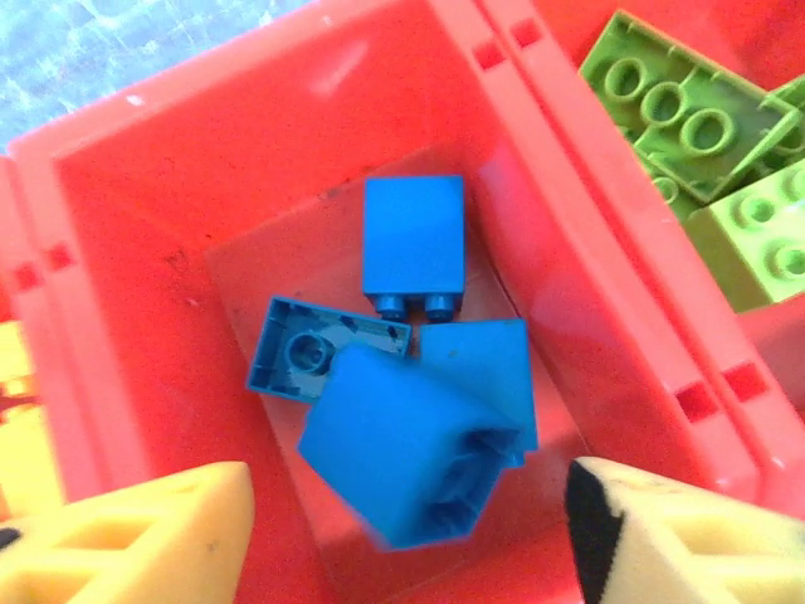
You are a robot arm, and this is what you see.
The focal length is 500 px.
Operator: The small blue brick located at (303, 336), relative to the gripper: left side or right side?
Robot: left
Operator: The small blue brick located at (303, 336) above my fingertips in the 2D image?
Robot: yes
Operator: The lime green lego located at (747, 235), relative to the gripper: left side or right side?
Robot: right
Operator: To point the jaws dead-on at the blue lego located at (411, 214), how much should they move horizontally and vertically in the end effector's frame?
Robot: 0.2 centimetres right, then 3.0 centimetres up
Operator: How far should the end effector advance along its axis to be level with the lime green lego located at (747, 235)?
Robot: 6.0 centimetres
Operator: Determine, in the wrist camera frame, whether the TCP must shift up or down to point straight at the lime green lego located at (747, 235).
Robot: up
